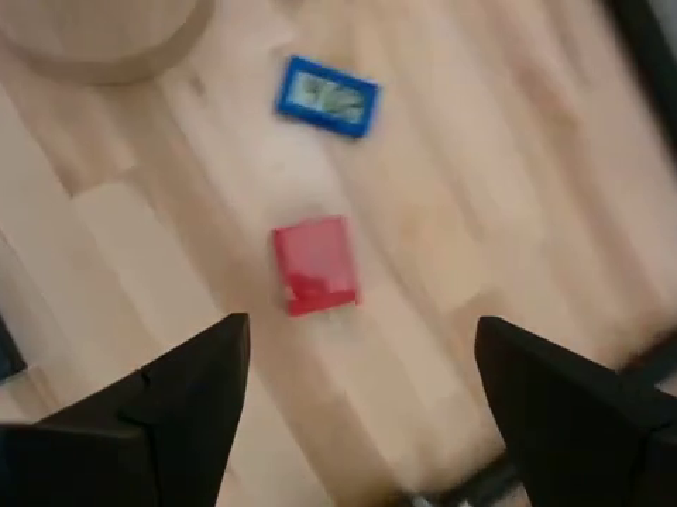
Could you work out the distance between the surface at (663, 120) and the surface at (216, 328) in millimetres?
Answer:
approx. 413 mm
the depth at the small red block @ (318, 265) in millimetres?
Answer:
approx. 278 mm
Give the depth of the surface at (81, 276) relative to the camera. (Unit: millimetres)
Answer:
approx. 272 mm
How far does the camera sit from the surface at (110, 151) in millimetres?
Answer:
approx. 278 mm
